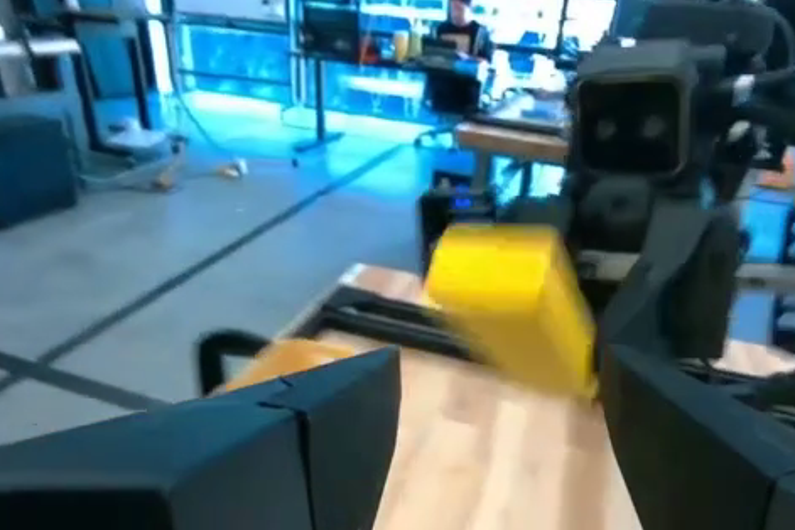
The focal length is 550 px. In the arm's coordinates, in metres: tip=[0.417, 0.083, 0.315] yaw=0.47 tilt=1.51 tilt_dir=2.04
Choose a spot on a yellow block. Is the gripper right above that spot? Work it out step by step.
Yellow block: at (503, 289)
Where the gripper would land: (498, 370)
Error right in the picture ≈ 0.000 m
Error up in the picture ≈ 0.004 m
Picture right, in the arm's axes = (cos(yaw), sin(yaw)) = (cos(0.47), sin(0.47)) = (0.892, 0.453)
Picture up, in the arm's axes = (-sin(yaw), cos(yaw)) = (-0.453, 0.892)
Move = error right × picture right + error up × picture up = 0.000 × (0.892, 0.453) + 0.004 × (-0.453, 0.892) = (-0.002, 0.004) m
Goal = tip + move = (0.417, 0.083) + (-0.002, 0.004) = (0.415, 0.087) m
Distance to move = √((-0.002)² + 0.004²) = 0.004 m
Lined up (within 0.02 m)? 0.004 < 0.02, so yes
